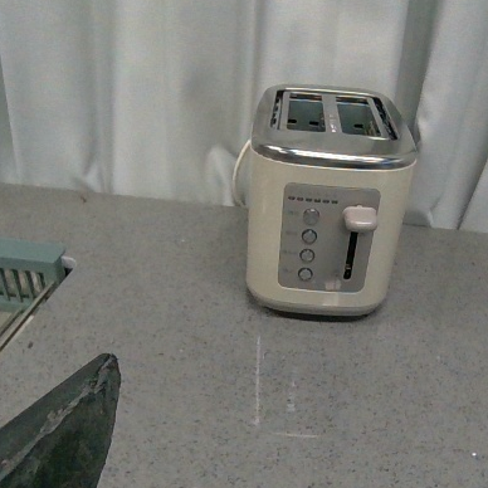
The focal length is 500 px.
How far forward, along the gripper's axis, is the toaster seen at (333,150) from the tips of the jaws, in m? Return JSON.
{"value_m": 0.344}
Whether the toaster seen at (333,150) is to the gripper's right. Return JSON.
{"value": true}
